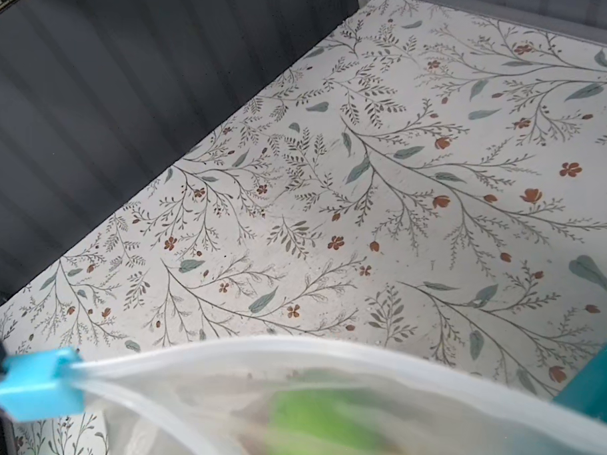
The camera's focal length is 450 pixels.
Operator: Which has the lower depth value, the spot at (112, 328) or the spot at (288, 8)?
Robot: spot at (112, 328)
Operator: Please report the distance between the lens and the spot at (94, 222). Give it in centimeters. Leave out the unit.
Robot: 65.6
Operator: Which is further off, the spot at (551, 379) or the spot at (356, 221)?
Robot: spot at (356, 221)
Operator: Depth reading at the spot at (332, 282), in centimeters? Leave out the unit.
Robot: 42.6
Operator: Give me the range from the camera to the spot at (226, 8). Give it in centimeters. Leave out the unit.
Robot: 63.3
